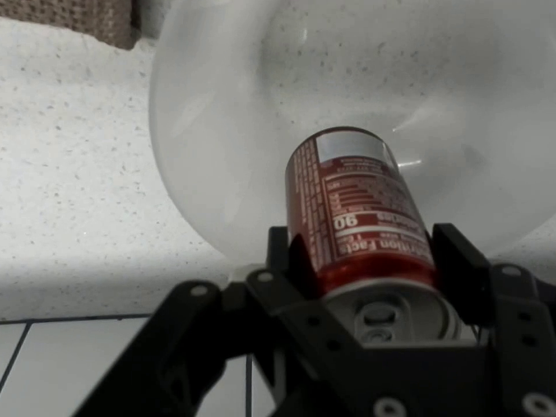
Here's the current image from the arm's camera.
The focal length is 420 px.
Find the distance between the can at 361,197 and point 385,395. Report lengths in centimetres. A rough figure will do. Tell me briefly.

The distance separating the can at 361,197 and point 385,395 is roughly 9 cm.

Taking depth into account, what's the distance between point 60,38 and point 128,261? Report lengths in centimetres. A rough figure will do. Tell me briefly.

In the real scene, point 60,38 and point 128,261 are separated by 18 cm, point to point.

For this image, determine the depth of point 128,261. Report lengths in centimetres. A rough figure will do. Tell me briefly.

From where the picture was taken, point 128,261 is about 35 cm away.

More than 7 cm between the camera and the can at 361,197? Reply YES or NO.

YES

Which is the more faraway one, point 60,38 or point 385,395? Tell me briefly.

Measured from the camera, the farther of point 60,38 and point 385,395 is point 60,38.

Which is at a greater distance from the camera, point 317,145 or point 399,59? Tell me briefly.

Of point 317,145 and point 399,59, the one sitting further away is point 399,59.

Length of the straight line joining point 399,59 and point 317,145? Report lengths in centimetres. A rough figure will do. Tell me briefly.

Point 399,59 and point 317,145 sit about 10 cm from each other.

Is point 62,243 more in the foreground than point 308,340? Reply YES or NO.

NO

